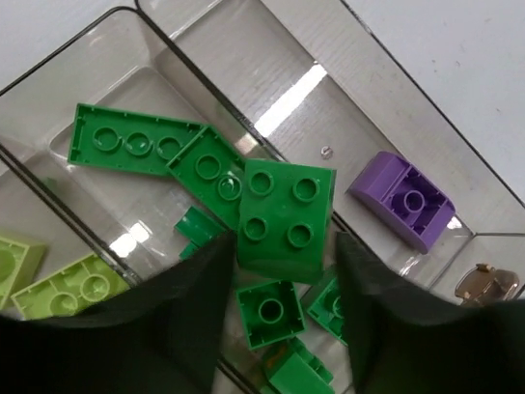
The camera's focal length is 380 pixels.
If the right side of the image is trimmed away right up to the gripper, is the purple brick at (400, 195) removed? yes
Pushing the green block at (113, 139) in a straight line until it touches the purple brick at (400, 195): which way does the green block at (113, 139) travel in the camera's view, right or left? right
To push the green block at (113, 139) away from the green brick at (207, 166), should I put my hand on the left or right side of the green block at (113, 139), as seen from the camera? right
